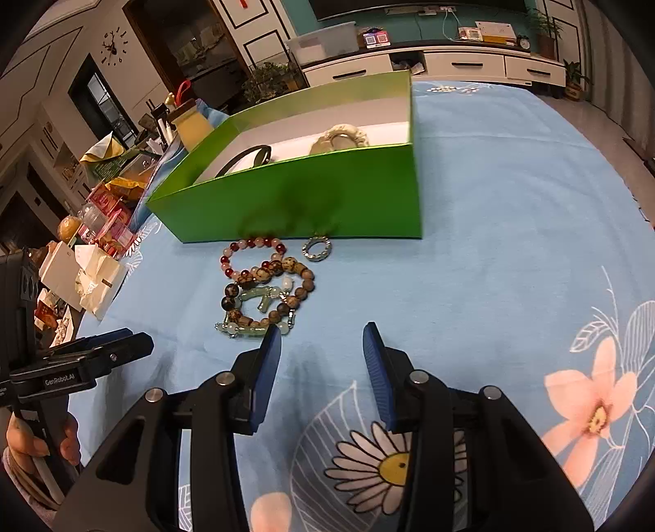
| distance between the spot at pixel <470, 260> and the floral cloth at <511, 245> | 3.6 centimeters. |
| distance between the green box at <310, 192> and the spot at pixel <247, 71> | 224.0 centimeters. |
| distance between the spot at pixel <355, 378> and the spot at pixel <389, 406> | 5.9 centimeters. |
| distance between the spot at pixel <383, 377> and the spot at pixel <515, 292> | 10.4 centimeters. |
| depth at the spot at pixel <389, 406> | 7.0 centimeters. |
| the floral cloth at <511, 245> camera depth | 13.7 centimeters. |
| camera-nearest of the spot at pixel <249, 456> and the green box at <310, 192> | The spot at pixel <249, 456>. |
